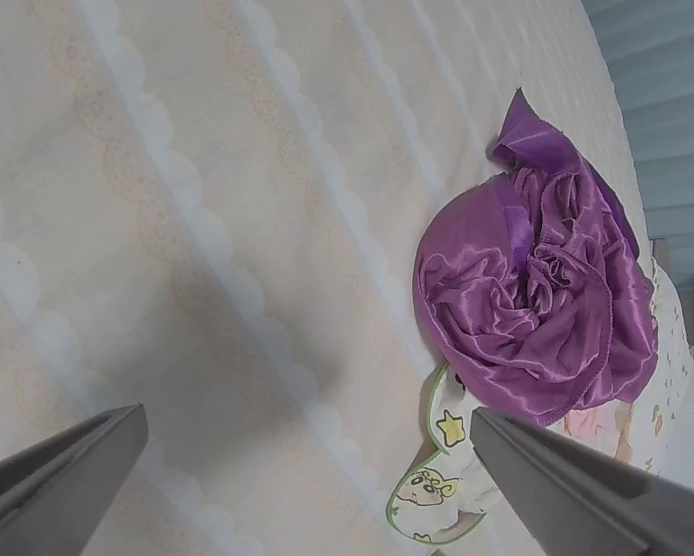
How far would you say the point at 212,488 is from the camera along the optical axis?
0.483 ft

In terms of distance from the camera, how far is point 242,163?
0.498ft

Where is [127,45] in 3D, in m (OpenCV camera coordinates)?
(-0.093, -0.099, 0.114)

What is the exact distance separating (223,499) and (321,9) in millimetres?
273

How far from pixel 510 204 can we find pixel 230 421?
0.228 m

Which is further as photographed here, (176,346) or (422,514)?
(422,514)

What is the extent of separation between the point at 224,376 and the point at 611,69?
5.018 ft

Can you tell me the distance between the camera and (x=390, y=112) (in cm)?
21.2

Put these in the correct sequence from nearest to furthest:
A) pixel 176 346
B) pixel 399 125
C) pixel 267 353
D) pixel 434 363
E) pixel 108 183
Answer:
pixel 108 183, pixel 176 346, pixel 267 353, pixel 399 125, pixel 434 363

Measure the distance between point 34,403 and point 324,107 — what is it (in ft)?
0.638

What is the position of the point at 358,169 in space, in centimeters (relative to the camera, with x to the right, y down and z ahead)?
(0.7, -6.1, 19.6)

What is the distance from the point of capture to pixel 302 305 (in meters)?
0.175

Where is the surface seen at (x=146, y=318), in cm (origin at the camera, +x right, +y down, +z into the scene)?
(-8.0, 1.8, 12.8)

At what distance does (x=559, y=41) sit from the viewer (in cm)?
47.2

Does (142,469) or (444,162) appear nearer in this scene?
(142,469)

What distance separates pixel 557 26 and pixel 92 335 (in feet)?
2.483

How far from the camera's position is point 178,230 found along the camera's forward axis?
5.33 inches

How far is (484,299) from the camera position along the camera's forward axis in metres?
0.220

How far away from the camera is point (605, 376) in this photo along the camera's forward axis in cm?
23.2

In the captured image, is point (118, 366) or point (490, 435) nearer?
point (490, 435)

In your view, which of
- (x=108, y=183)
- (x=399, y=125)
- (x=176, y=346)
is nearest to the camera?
(x=108, y=183)

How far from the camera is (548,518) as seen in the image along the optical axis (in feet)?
0.214

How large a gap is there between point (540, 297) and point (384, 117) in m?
0.161
